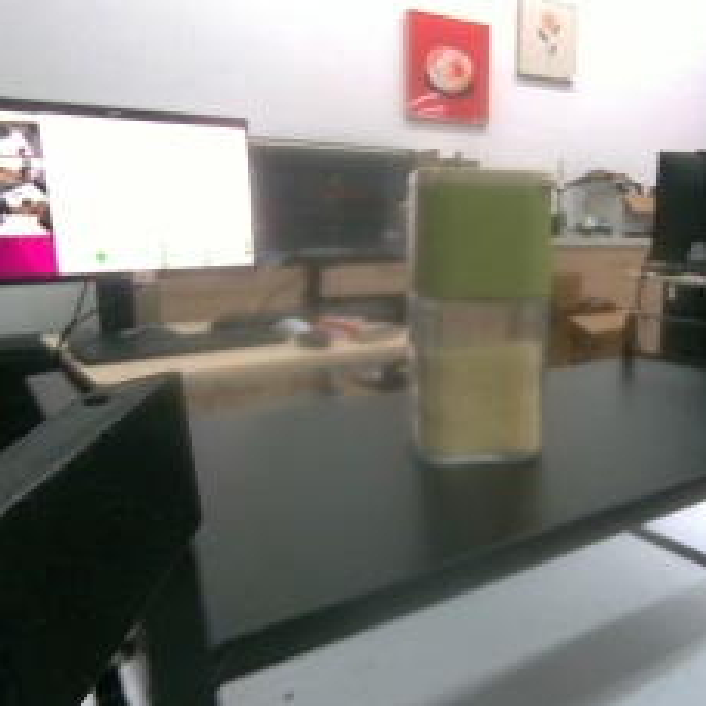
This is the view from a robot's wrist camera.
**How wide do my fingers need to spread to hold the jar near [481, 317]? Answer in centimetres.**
6.0

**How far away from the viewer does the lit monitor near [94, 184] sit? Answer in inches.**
55.7

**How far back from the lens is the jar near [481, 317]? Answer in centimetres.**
28.4

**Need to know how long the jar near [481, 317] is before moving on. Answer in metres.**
0.124

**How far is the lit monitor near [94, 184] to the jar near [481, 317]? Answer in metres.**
1.421

